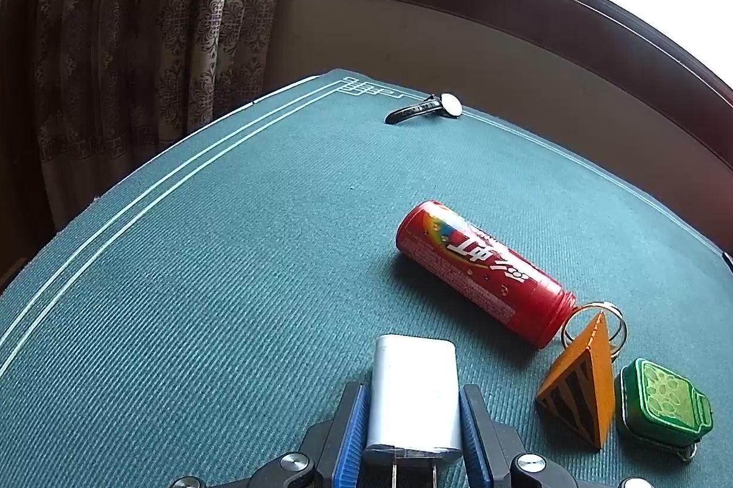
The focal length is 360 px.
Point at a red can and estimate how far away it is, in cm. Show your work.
Pixel: (480, 270)
Opposite edges: (405, 216), (561, 325)
Span in the image = sqrt((561 - 405)**2 + (325 - 216)**2) = 190 px
Actual span ~ 8.9 cm
Depth = focal length * actual span / span in the image = 360 * 8.9 / 190 = 16.9 cm
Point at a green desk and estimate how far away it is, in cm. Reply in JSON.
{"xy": [172, 283], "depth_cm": 14.0}
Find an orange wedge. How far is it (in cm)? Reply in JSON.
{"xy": [576, 388], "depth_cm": 13.1}
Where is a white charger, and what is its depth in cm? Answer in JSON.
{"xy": [415, 401], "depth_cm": 11.0}
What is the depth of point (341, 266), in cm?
17.5
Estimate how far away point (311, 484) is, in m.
0.07
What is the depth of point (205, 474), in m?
0.10
